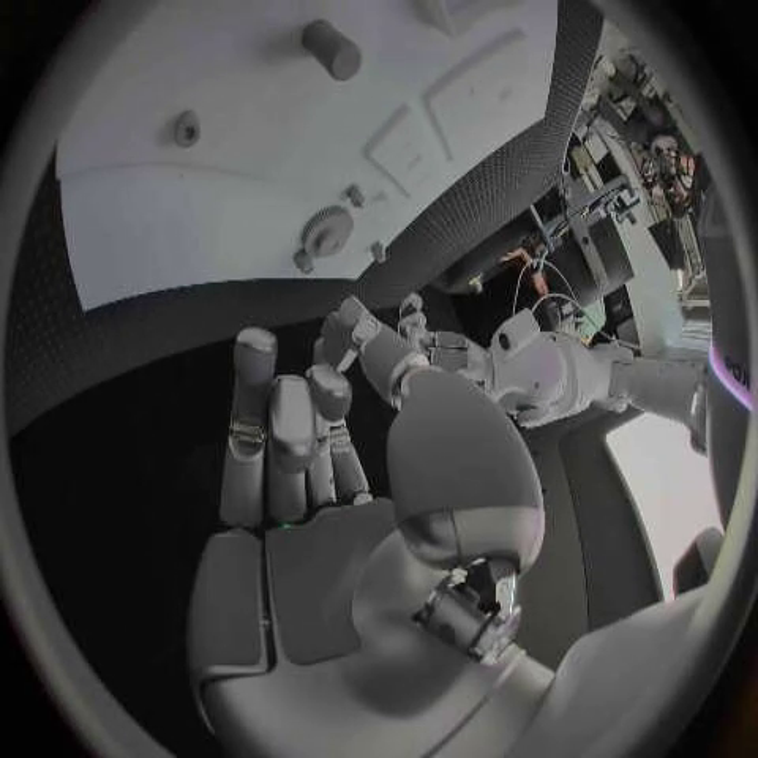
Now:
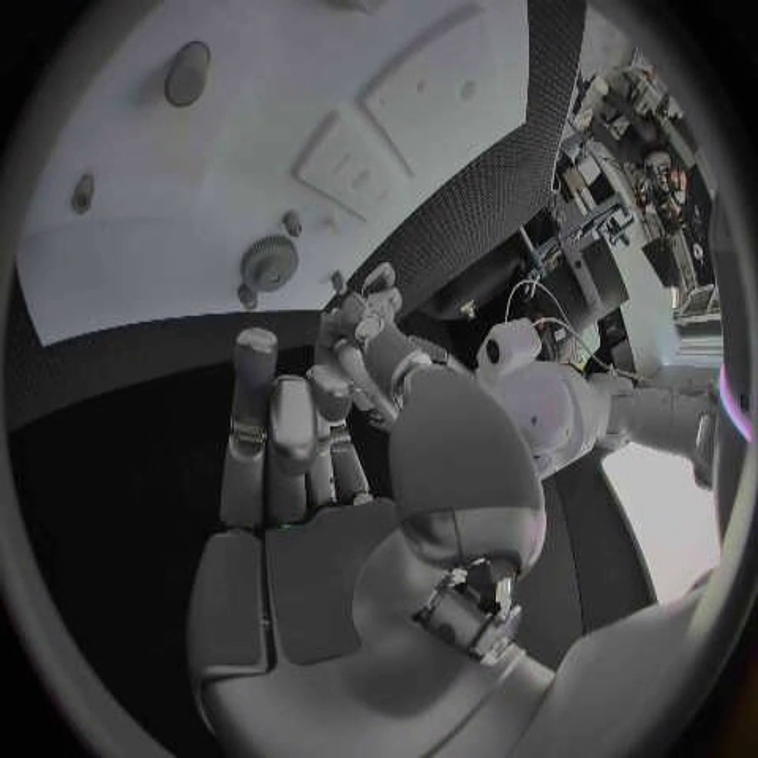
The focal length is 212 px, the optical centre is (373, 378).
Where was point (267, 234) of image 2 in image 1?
[331, 204]
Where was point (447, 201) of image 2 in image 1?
[473, 182]
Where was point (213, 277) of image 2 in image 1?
[276, 241]
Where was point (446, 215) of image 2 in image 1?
[470, 195]
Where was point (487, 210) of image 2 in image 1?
[504, 190]
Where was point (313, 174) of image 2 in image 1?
[380, 155]
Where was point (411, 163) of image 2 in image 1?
[452, 151]
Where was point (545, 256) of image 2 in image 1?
[553, 232]
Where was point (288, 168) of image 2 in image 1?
[362, 147]
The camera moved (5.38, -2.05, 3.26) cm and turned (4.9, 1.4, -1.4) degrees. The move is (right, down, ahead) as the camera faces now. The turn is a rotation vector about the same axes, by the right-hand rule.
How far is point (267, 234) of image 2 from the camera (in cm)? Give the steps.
Same point in image 1: (331, 204)
Lens distortion: too large to triangulate
Estimated depth ≈ 16.5 cm
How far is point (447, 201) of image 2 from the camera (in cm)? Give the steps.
Same point in image 1: (473, 182)
Lens distortion: too large to triangulate
Estimated depth ≈ 25.7 cm
